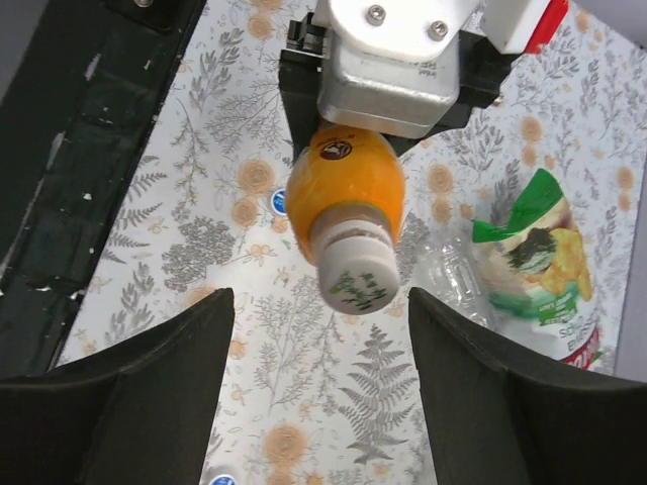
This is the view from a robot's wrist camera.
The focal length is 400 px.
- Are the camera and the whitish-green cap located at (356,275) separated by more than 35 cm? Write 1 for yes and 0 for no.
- 0
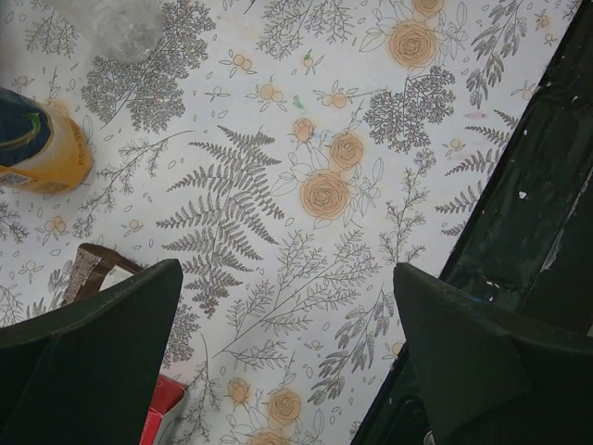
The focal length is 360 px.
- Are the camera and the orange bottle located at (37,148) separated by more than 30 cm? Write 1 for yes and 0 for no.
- 0
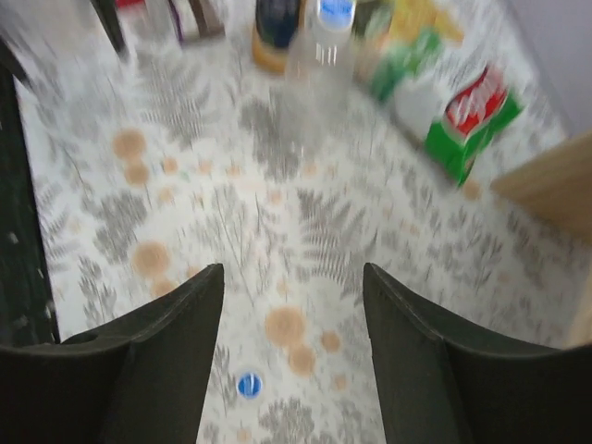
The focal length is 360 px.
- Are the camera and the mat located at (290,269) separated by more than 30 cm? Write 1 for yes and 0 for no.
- 1
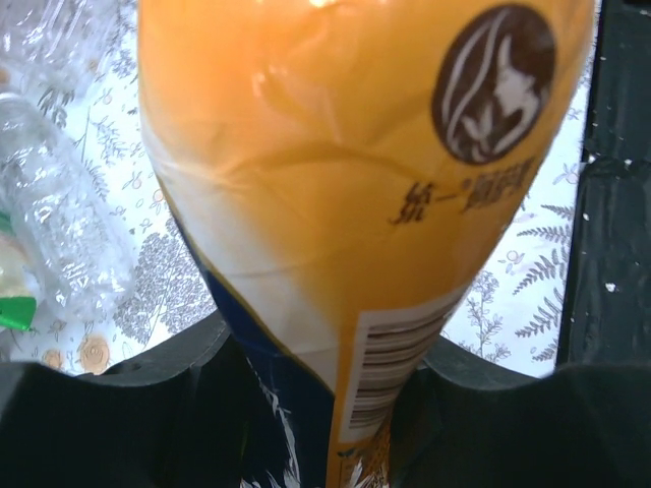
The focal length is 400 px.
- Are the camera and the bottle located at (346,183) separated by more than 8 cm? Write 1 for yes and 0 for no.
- 0
